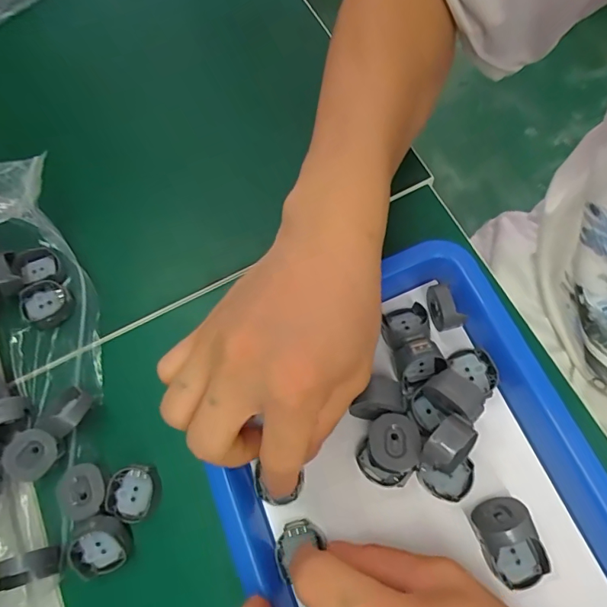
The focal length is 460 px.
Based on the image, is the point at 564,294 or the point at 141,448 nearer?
the point at 141,448

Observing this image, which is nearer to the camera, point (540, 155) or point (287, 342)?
point (287, 342)

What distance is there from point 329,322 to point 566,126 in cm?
122.3

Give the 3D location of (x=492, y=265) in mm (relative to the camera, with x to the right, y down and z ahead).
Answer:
(151, -30, 365)

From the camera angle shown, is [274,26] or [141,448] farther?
[274,26]

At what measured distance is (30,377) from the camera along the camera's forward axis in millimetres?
283

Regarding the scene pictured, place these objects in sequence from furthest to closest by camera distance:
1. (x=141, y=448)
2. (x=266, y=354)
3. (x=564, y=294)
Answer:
1. (x=564, y=294)
2. (x=141, y=448)
3. (x=266, y=354)

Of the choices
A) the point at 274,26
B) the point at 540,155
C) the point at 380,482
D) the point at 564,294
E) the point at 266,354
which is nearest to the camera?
the point at 266,354

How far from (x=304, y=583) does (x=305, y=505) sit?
0.213ft

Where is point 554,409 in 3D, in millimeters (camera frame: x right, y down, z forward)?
(138, 58, 252)

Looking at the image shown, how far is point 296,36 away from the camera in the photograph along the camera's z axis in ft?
1.28

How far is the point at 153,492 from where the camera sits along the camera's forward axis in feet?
0.82

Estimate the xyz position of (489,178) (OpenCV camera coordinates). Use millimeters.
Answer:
(445, -299, 1094)

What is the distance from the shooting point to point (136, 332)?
28.7cm

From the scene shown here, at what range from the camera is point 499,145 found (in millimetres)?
1118

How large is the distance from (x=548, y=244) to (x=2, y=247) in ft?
1.24

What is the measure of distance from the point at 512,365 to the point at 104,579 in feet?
0.80

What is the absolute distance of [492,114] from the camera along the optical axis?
1079 mm

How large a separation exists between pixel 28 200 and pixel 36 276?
0.05 metres

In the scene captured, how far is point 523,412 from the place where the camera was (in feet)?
0.83

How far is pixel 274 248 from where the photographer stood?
0.22 metres

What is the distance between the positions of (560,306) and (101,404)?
31.7cm

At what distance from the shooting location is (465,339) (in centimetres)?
25.9
